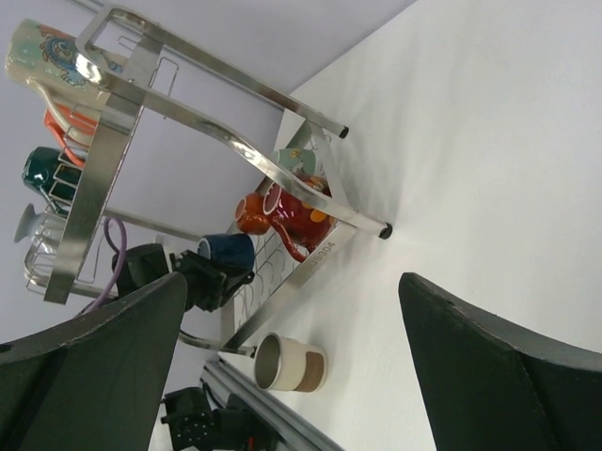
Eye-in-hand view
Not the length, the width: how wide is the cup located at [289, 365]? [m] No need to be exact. ~0.07 m
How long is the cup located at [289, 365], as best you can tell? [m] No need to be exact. ~0.10 m
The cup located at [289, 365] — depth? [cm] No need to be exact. ~49 cm
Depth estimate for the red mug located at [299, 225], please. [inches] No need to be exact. ~21 in
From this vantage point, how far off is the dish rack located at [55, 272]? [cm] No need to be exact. ~50 cm
